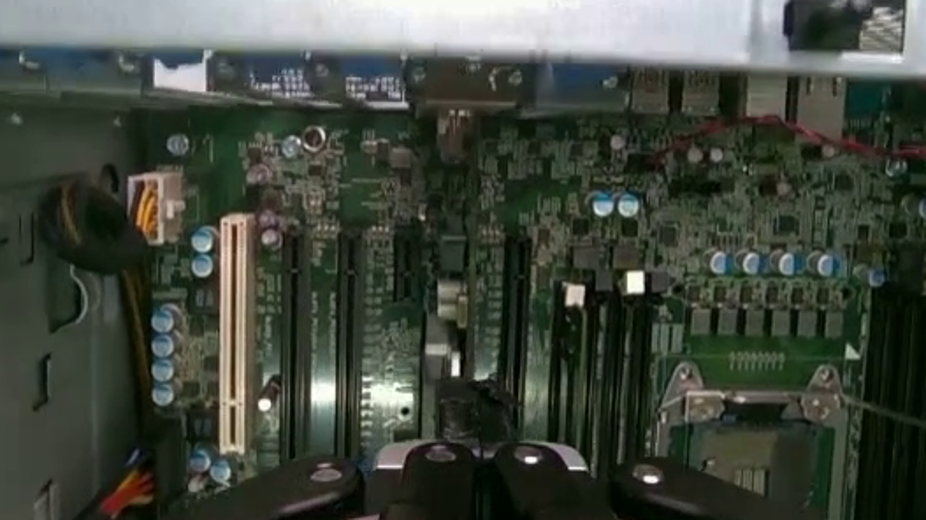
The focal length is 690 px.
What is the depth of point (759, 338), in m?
0.264
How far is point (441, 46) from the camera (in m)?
0.105
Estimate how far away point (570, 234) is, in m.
0.260
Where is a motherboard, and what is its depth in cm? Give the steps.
Position in the image: (658, 271)
Edges: (154, 271), (870, 302)
Apparent span = sqrt((870 - 154)^2 + (302 - 271)^2) = 717 px
True span: about 27.3 cm
Distance = focal length * true span / apparent span = 690 * 27.3 / 717 = 26.3 cm
